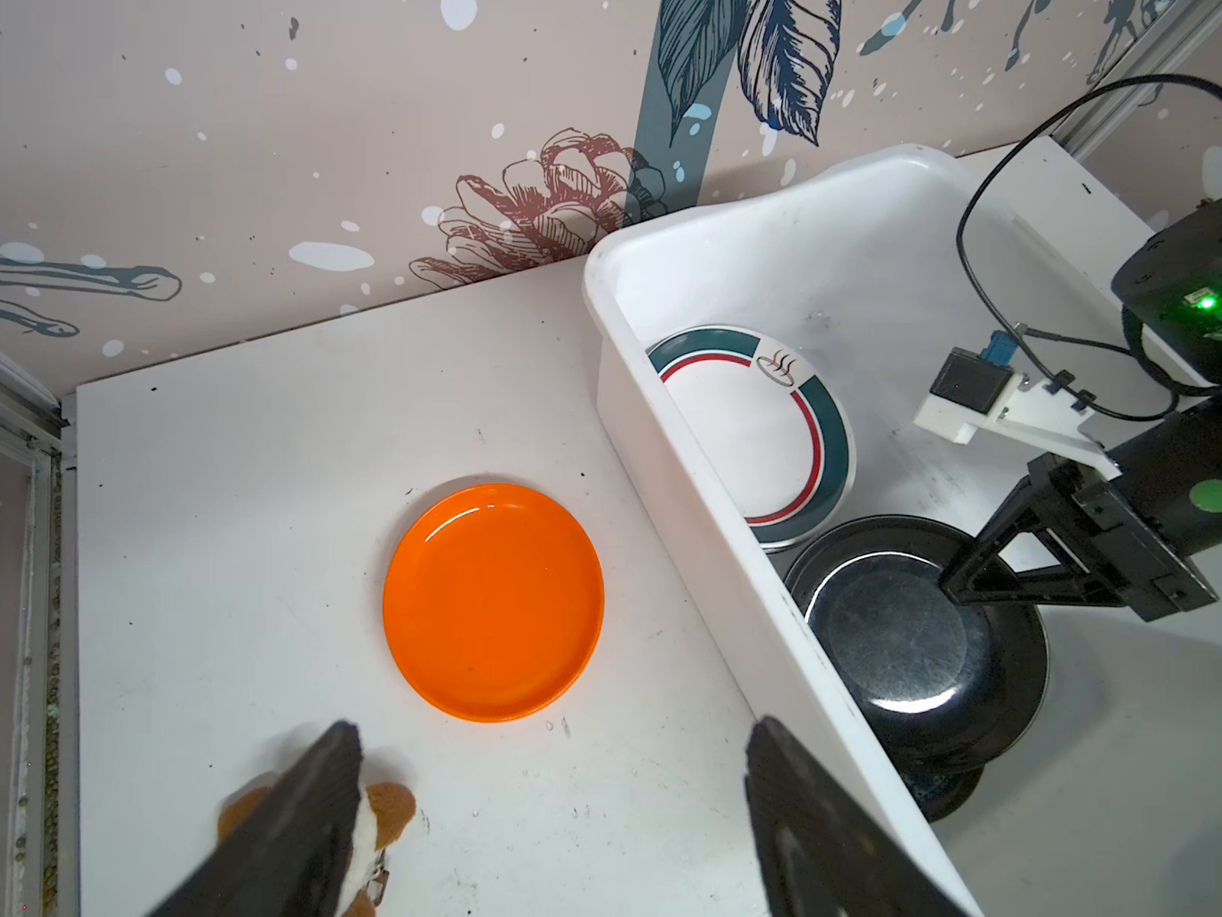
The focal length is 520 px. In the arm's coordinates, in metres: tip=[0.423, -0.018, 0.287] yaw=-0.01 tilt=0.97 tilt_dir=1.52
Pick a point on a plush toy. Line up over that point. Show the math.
Plush toy: at (389, 807)
Spot straight below the gripper: (524, 751)
Gap right in the image ≈ -0.077 m
Gap up in the image ≈ -0.026 m
Image right, in the arm's axes = (cos(yaw), sin(yaw)) = (cos(-0.01), sin(-0.01)) = (1.000, -0.010)
Image up, in the arm's axes = (-sin(yaw), cos(yaw)) = (0.010, 1.000)
Move = gap right × image right + gap up × image up = -0.077 × (1.000, -0.010) + (-0.026) × (0.010, 1.000) = (-0.077, -0.025) m
Goal = tip + move = (0.423, -0.018) + (-0.077, -0.025) = (0.346, -0.043) m
Distance to move = √((-0.077)² + (-0.025)²) = 0.081 m
Lined up before moving (within 0.02 m)? 0.081 ≥ 0.02, so no
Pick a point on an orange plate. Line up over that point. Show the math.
Orange plate: at (491, 597)
Spot straight below the gripper: (524, 751)
Gap right in the image ≈ -0.025 m
Gap up in the image ≈ 0.090 m
Image right, in the arm's axes = (cos(yaw), sin(yaw)) = (cos(-0.01), sin(-0.01)) = (1.000, -0.010)
Image up, in the arm's axes = (-sin(yaw), cos(yaw)) = (0.010, 1.000)
Move = gap right × image right + gap up × image up = -0.025 × (1.000, -0.010) + 0.090 × (0.010, 1.000) = (-0.024, 0.090) m
Goal = tip + move = (0.423, -0.018) + (-0.024, 0.090) = (0.399, 0.072) m
Distance to move = √((-0.024)² + 0.090²) = 0.093 m
Lined up before moving (within 0.02 m)? 0.093 ≥ 0.02, so no
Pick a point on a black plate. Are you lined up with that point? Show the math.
Black plate: at (945, 670)
Spot straight below the gripper: (524, 751)
Gap right in the image ≈ 0.274 m
Gap up in the image ≈ 0.041 m
Image right, in the arm's axes = (cos(yaw), sin(yaw)) = (cos(-0.01), sin(-0.01)) = (1.000, -0.010)
Image up, in the arm's axes = (-sin(yaw), cos(yaw)) = (0.010, 1.000)
Move = gap right × image right + gap up × image up = 0.274 × (1.000, -0.010) + 0.041 × (0.010, 1.000) = (0.274, 0.038) m
Goal = tip + move = (0.423, -0.018) + (0.274, 0.038) = (0.697, 0.020) m
Distance to move = √(0.274² + 0.038²) = 0.277 m
Lined up (within 0.02 m)? 0.277 ≥ 0.02, so no
